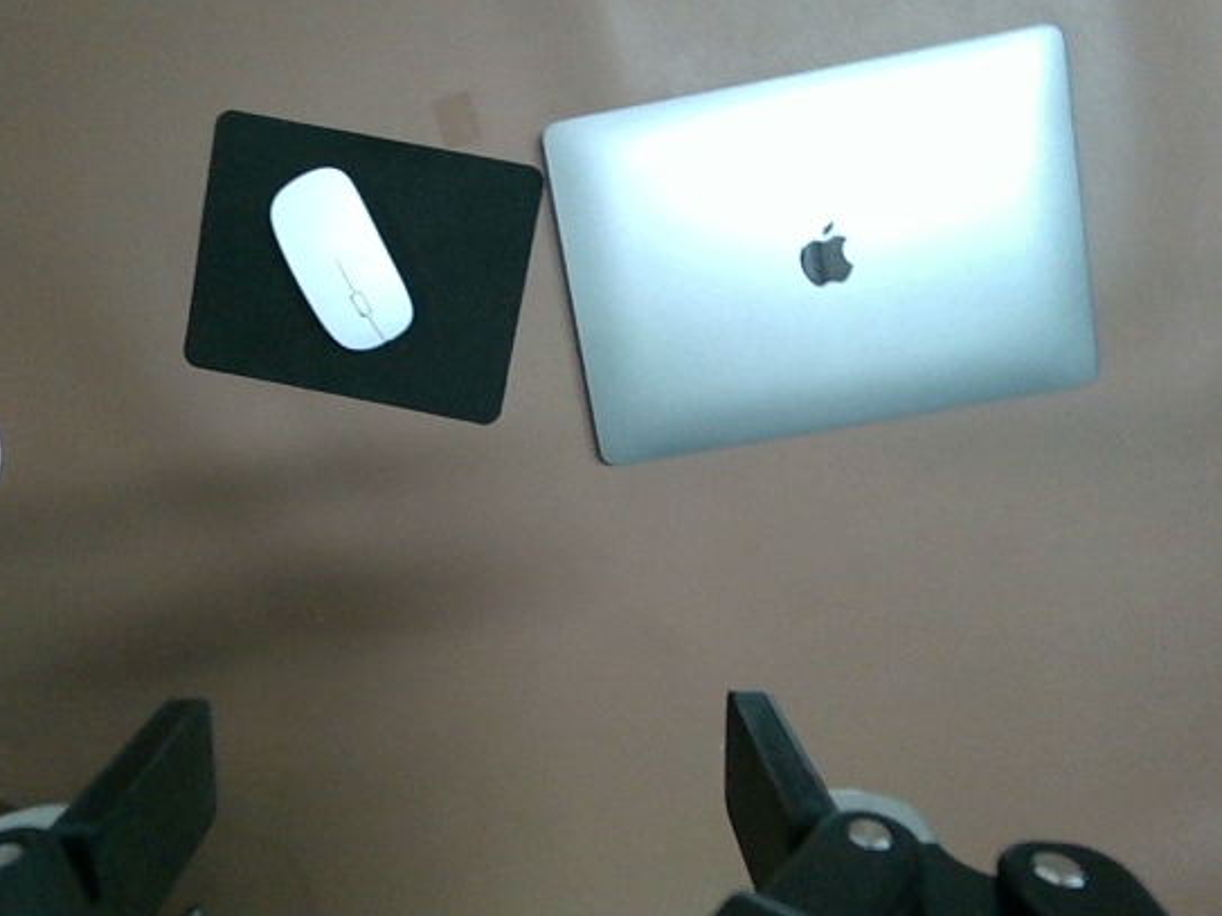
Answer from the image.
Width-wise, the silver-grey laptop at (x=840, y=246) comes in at 20.8 cm.
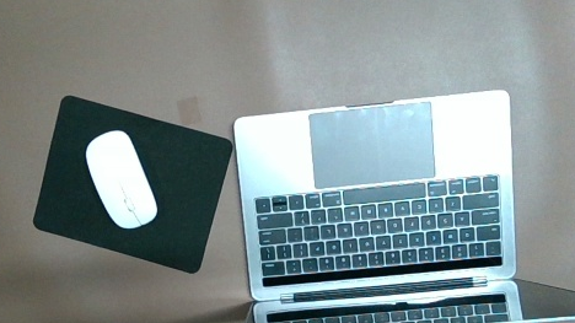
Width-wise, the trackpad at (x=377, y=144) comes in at 8.2 cm.
